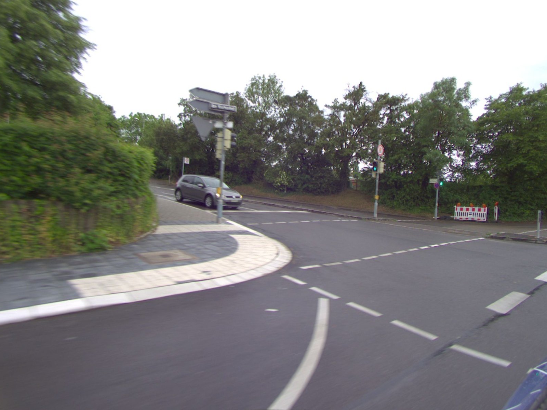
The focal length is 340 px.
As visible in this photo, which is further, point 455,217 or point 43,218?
point 455,217

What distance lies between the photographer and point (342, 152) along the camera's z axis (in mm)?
32008

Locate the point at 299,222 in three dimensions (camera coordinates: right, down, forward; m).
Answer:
(1.00, 0.67, 13.20)

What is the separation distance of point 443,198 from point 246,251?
2415 centimetres

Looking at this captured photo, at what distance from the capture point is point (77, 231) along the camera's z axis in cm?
667

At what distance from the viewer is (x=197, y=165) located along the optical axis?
37.3 meters

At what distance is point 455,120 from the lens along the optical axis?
24.1 m

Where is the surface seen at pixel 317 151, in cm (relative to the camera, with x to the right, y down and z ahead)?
(401, -465, 3066)

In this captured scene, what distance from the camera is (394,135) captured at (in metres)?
26.5

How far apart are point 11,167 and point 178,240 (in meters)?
3.47

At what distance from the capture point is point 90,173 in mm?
7114

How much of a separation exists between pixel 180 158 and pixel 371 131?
66.3 feet

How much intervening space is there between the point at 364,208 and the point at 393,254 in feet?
67.8

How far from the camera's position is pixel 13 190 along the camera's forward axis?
6.11m

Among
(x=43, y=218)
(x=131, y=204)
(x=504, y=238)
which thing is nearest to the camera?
(x=43, y=218)

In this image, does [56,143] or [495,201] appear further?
[495,201]

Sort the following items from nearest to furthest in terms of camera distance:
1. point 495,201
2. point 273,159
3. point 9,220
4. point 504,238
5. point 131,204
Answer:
point 9,220
point 131,204
point 504,238
point 495,201
point 273,159

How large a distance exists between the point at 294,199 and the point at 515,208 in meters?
17.3

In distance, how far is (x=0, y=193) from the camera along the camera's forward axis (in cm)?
602

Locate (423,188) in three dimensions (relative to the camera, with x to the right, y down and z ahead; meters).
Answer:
(12.20, -1.32, 27.60)

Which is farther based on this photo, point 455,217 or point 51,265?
point 455,217

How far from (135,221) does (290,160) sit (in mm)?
25023

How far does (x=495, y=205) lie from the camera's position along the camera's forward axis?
25259 mm
